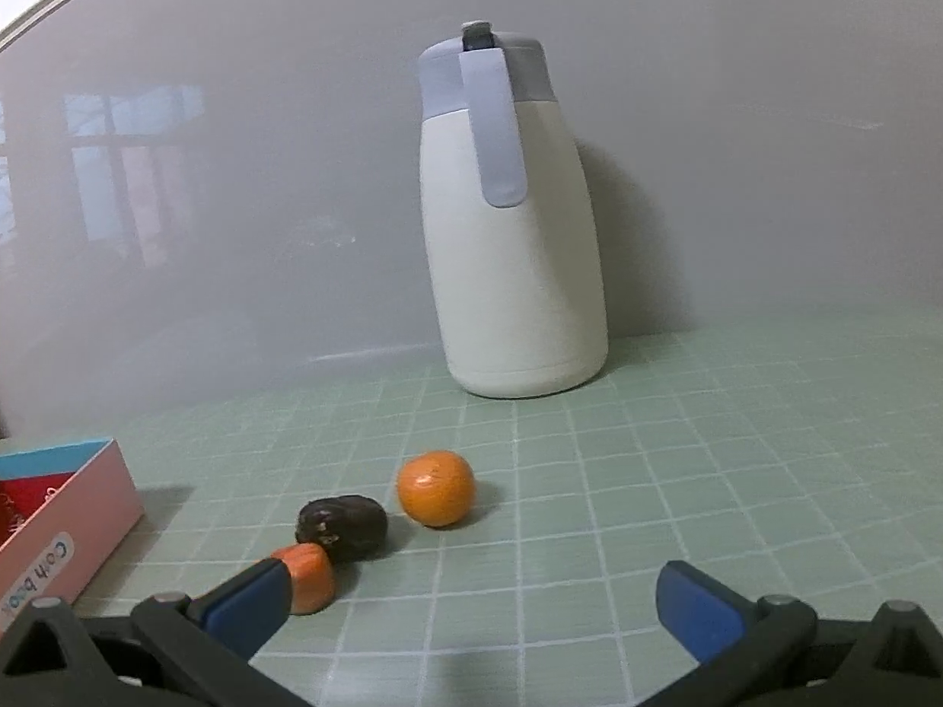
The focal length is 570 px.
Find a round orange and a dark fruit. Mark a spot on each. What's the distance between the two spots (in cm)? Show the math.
Round orange: at (436, 485), depth ≈ 26.3 cm
Dark fruit: at (347, 523), depth ≈ 24.8 cm
Offset across the image ≈ 4.2 cm
Depth offset = 26.3 - 24.8 = 1.5 cm
Straight-line distance = sqrt(offset across the image^2 + depth offset^2) = sqrt(4.2^2 + 1.5^2) = 4.5 cm
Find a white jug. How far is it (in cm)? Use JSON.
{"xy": [508, 224], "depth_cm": 34.7}
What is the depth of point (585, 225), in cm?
37.2
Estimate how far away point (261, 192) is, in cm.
47.3
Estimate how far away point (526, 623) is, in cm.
21.1
